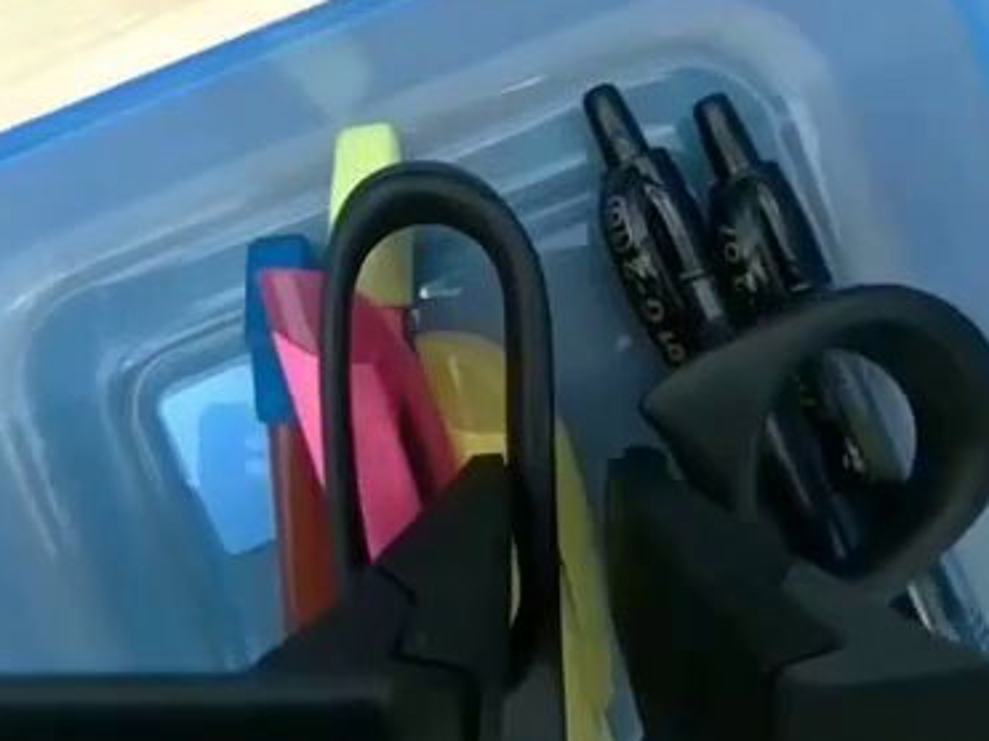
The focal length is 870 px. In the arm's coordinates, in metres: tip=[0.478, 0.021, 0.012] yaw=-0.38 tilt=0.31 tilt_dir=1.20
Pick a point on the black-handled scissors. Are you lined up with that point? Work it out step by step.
Black-handled scissors: at (523, 347)
Where the gripper would land: (545, 480)
Error right in the picture: about -0.004 m
Error up in the picture: about 0.018 m
Picture right, in the arm's axes = (cos(yaw), sin(yaw)) = (cos(-0.38), sin(-0.38)) = (0.929, -0.371)
Picture up, in the arm's axes = (-sin(yaw), cos(yaw)) = (0.371, 0.929)
Move = error right * picture right + error up * picture up = -0.004 * (0.929, -0.371) + 0.018 * (0.371, 0.929) = (0.003, 0.018) m
Target = tip + move = (0.478, 0.021) + (0.003, 0.018) = (0.481, 0.039) m
Distance to move = sqrt(0.003^2 + 0.018^2) = 0.018 m
Lined up (within 0.02 m)? 0.018 < 0.02, so yes
